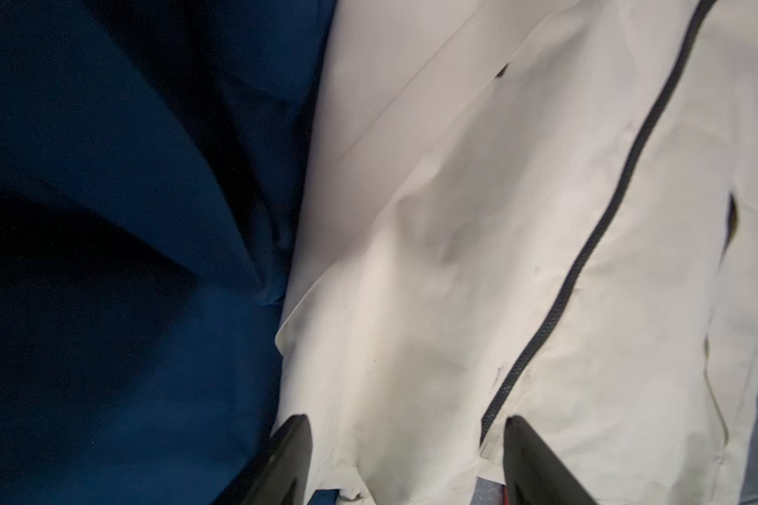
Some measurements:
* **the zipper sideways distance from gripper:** 10.6 cm to the right
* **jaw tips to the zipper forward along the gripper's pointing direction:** 10.7 cm
